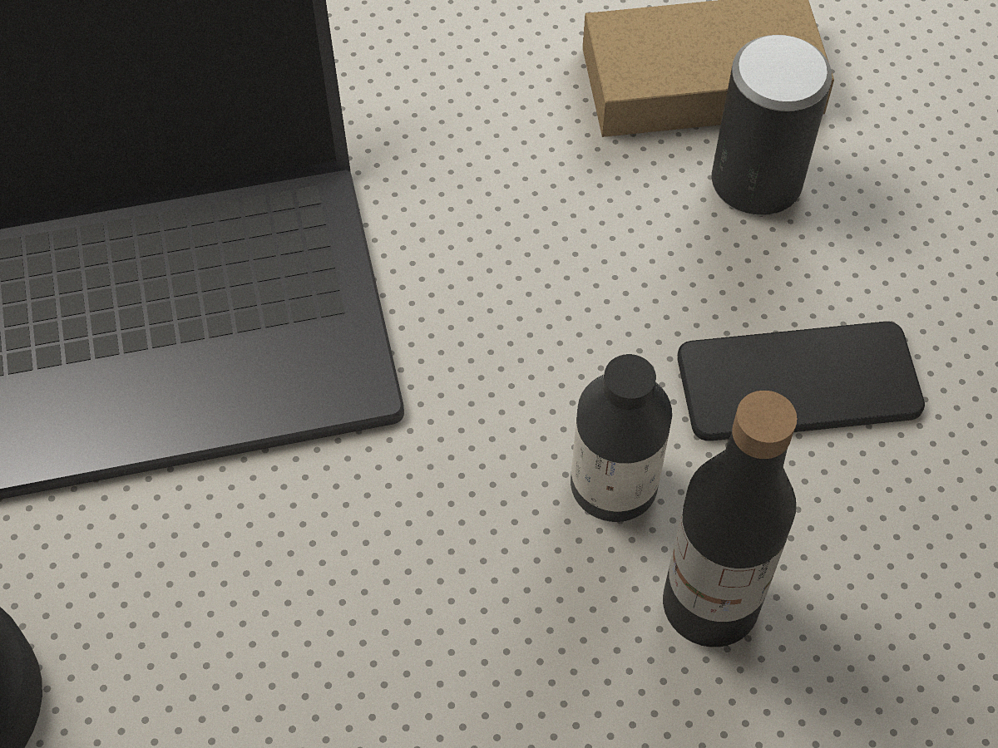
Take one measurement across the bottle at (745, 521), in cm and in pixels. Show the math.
Real size ≈ 5.8 cm
Opposite edges: (685, 501), (787, 535)
Size in pixels = √((787 − 685)² + (535 − 501)²) = 108 px
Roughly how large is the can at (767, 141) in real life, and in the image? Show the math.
Real size ≈ 13.2 cm
Opposite edges: (753, 215), (789, 35)
Size in pixels = √((789 − 753)² + (215 − 35)²) = 184 px
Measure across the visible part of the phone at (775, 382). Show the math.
Real size ≈ 15.5 cm
Opposite edges: (685, 392), (914, 368)
Size in pixels = √((914 − 685)² + (392 − 368)²) = 230 px
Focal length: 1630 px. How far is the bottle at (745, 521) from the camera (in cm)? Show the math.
Distance from the camera = focal length × real size ÷ size in pixels = 1630 × 5.8 ÷ 108 = 87.5 cm
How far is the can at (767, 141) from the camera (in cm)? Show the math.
Distance from the camera = focal length × real size ÷ size in pixels = 1630 × 13.2 ÷ 184 = 116.9 cm
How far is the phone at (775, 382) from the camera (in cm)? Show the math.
Distance from the camera = focal length × real size ÷ size in pixels = 1630 × 15.5 ÷ 230 = 109.8 cm
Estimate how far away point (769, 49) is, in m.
1.08
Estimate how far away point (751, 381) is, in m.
1.08
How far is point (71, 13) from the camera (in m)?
1.05
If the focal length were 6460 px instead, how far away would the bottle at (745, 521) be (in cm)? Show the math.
Distance from the camera = focal length × real size ÷ size in pixels = 6460 × 5.8 ÷ 108 = 346.9 cm
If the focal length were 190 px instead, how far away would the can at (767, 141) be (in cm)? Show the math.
Distance from the camera = focal length × real size ÷ size in pixels = 190 × 13.2 ÷ 184 = 13.6 cm
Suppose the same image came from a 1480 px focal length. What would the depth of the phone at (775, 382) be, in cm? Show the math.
Distance from the camera = focal length × real size ÷ size in pixels = 1480 × 15.5 ÷ 230 = 99.7 cm
